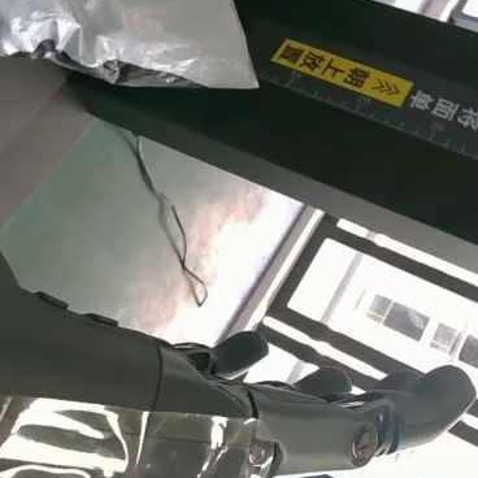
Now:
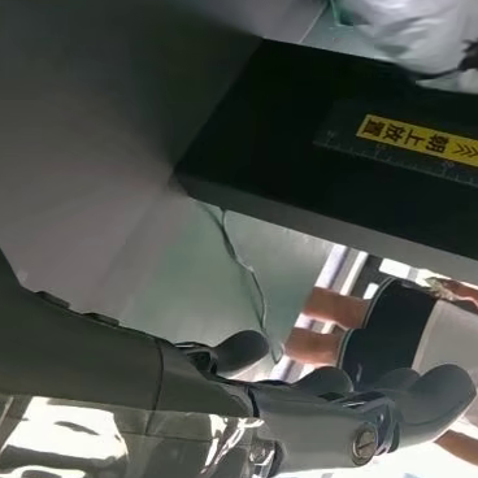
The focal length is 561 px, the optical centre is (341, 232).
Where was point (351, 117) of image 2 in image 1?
[268, 40]
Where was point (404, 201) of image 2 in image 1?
[312, 136]
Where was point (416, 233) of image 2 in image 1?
[319, 170]
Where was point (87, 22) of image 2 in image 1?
out of view
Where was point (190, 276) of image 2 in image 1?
[96, 202]
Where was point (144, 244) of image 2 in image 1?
[29, 159]
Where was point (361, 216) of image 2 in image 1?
[263, 147]
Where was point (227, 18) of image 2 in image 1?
out of view
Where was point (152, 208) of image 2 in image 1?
[39, 119]
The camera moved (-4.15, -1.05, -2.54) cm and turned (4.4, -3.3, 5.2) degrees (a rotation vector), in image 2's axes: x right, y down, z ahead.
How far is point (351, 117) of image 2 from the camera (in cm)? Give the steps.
Match in image 1: (268, 40)
Lens distortion: small
With the camera's turn undone = (268, 40) rotated by (-4.4, 3.3, -5.2) degrees = (287, 94)
Disparity in x = 287 - 351 = -64 px
Pixels from centre = 287 - 341 = -54 px
Depth = (focal length × move right - pixels from centre × move ahead) / disparity = (561 × (-4.15) - (-54) × (-2.54)) / (-64) = (-2328.15 - 137.16) / (-64) = -2465.31 / (-64) = 38.5 cm
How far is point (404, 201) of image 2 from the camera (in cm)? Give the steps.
Match in image 1: (312, 136)
Lens distortion: small
With the camera's turn undone = (312, 136) rotated by (-4.4, 3.3, -5.2) degrees = (338, 181)
Disparity in x = 338 - 404 = -66 px
Pixels from centre = 338 - 341 = -3 px
Depth = (focal length × move right - pixels from centre × move ahead) / disparity = (561 × (-4.15) - (-3) × (-2.54)) / (-66) = (-2328.15 - 7.62) / (-66) = -2335.77 / (-66) = 35.4 cm
